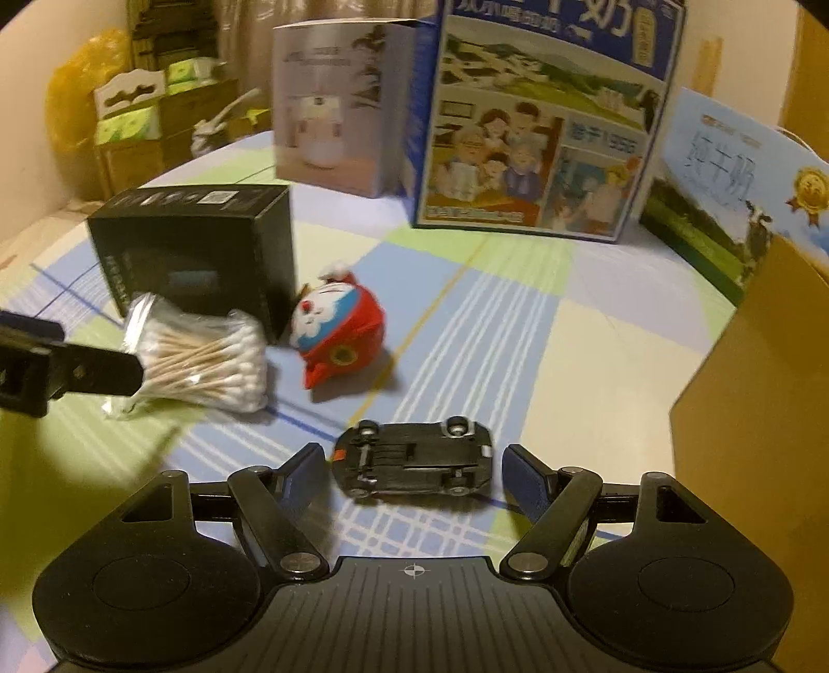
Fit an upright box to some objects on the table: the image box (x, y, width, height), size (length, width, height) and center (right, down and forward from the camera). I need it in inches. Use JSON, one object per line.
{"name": "black toy car", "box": [332, 416, 161, 83], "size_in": [2.2, 0.9, 1.5], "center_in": [-0.1, 1.9, 5.6]}
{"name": "red figurine toy", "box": [290, 265, 95, 124], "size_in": [2.3, 1.6, 1.8], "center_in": [-1.7, -0.2, 7.5]}

